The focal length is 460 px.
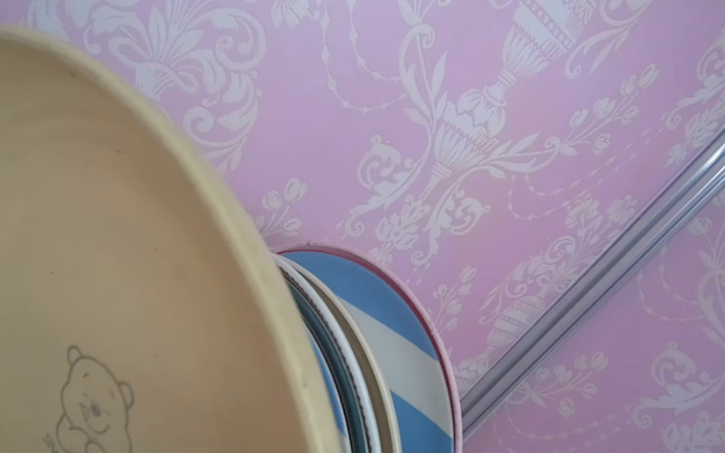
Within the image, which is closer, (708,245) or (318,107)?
(318,107)

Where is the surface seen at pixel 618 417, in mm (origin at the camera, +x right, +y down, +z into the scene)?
(328, 232, 606)

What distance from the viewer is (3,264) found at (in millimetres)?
134

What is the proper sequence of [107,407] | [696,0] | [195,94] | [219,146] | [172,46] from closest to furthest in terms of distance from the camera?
[107,407] → [172,46] → [195,94] → [219,146] → [696,0]

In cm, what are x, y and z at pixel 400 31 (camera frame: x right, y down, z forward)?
(3.1, -15.4, 39.9)

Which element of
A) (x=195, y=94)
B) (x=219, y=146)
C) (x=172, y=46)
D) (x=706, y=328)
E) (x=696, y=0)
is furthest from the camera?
(x=706, y=328)

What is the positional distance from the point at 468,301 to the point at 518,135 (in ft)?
0.728

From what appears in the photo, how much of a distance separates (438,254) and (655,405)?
323mm

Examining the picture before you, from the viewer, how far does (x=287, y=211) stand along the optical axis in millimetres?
451

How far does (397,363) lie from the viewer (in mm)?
266

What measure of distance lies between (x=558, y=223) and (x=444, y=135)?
0.222 m

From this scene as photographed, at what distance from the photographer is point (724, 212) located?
1.953 feet

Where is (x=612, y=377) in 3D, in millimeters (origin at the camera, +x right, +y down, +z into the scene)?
(331, 189, 626)

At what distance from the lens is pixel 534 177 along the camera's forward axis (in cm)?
53.9

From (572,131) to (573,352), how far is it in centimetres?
31.7

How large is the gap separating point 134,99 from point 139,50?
301mm

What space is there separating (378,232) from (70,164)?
40.4 cm

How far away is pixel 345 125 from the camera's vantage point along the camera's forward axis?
42.6 centimetres

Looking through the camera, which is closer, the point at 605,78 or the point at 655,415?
the point at 605,78

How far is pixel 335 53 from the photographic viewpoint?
0.389m

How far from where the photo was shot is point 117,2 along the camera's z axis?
31.9 cm

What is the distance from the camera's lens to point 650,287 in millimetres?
628

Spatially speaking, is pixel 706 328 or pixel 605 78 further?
pixel 706 328
